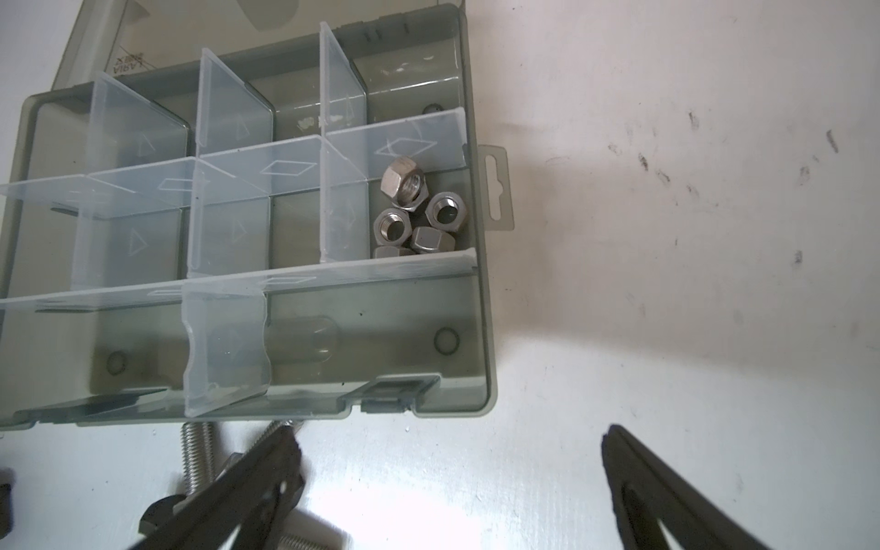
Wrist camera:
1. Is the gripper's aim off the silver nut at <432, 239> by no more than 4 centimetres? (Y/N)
Y
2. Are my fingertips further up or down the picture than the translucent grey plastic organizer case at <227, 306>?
down
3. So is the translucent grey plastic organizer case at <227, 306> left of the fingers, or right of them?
left
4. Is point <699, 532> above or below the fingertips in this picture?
below
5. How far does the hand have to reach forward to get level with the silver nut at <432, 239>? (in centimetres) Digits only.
10.1
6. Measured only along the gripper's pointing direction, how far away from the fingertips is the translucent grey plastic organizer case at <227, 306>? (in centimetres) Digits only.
8.5
